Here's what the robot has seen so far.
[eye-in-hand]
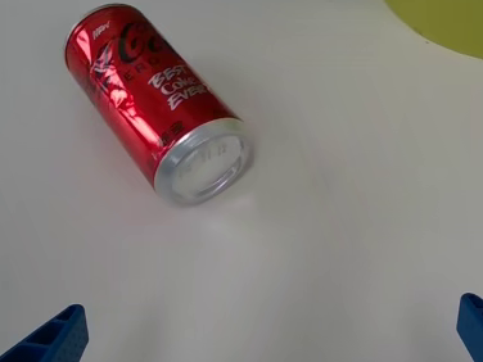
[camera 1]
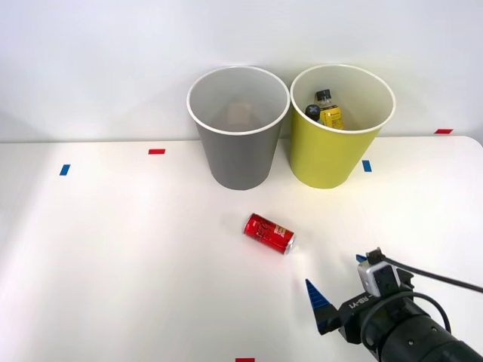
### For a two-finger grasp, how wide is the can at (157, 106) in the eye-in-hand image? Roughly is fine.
47 millimetres

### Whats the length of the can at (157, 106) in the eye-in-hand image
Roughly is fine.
113 millimetres

